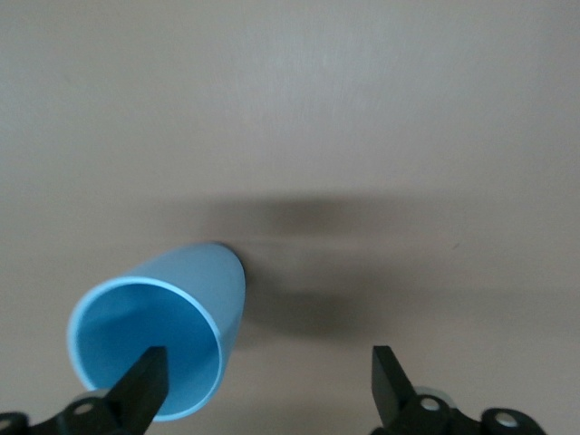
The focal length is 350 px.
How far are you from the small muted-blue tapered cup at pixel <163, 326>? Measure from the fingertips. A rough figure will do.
4 inches
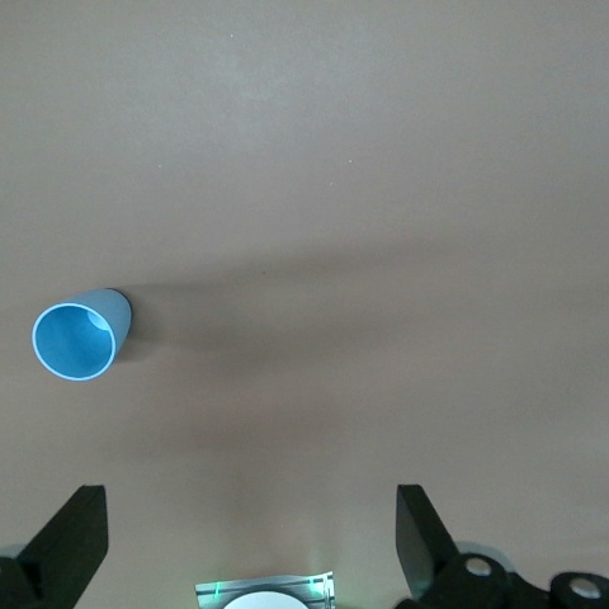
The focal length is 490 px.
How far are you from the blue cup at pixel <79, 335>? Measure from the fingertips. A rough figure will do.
17 inches
